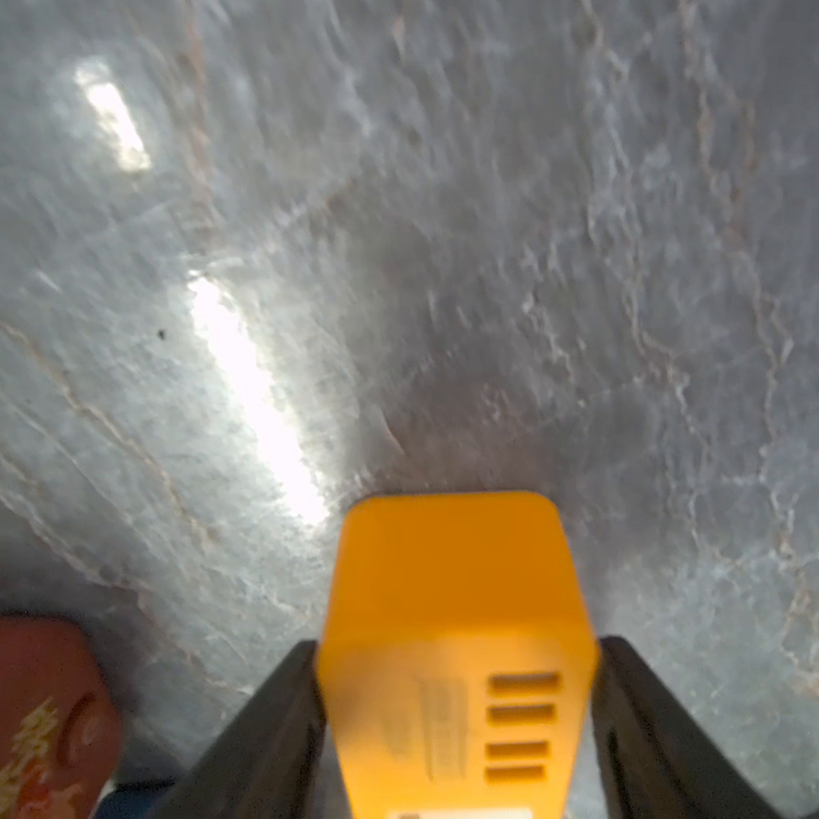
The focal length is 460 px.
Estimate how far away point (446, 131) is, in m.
0.07
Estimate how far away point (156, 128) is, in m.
0.07
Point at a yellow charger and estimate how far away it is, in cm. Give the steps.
Pixel: (456, 650)
Endpoints: (317, 655), (598, 655)
Size in the image = 598 − 317 = 281 px
True size ≈ 4.8 cm
Depth = focal length × true size / size in the image = 460 × 4.8 / 281 = 7.9 cm
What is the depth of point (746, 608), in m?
0.13
